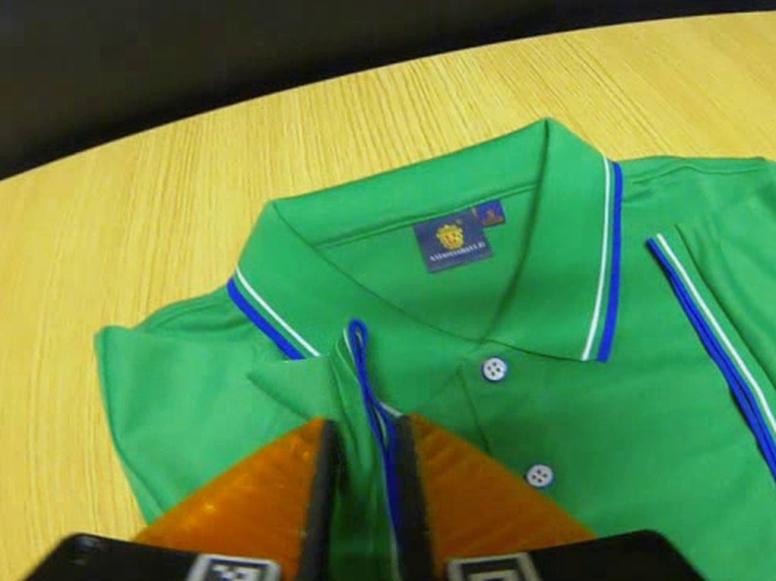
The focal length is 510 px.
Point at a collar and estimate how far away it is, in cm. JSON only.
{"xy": [296, 292], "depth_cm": 19.1}
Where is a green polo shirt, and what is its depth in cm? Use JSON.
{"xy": [621, 315], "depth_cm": 16.6}
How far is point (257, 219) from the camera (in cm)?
23.4
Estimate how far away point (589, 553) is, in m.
0.06
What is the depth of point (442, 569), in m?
0.06
